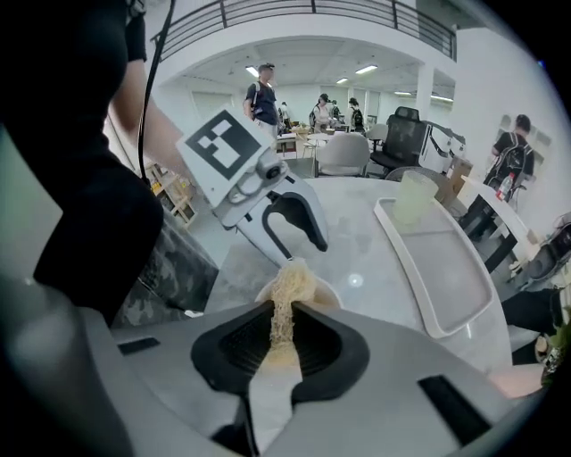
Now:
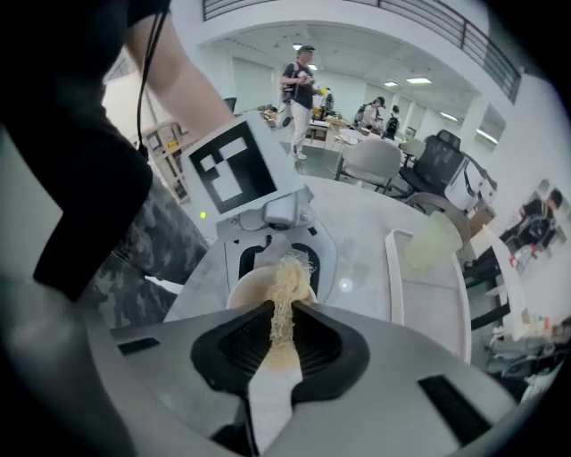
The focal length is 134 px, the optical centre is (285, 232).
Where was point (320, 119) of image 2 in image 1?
[286, 131]
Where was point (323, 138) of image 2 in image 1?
[294, 149]
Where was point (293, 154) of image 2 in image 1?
hidden
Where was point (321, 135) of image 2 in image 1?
[291, 146]
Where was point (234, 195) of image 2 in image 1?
moved
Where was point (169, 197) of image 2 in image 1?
[177, 224]
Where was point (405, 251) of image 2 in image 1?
[394, 213]
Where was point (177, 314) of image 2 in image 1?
hidden
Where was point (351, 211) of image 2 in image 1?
[338, 198]
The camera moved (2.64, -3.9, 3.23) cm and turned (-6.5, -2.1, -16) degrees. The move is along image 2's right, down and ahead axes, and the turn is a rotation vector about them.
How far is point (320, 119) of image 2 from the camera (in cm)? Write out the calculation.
Match in image 1: (286, 131)
Lens distortion: too large to triangulate
Depth by eye ≈ 253.8 cm
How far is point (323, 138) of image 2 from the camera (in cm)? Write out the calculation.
Match in image 1: (294, 149)
Lens distortion: too large to triangulate
Depth by eye ≈ 204.6 cm
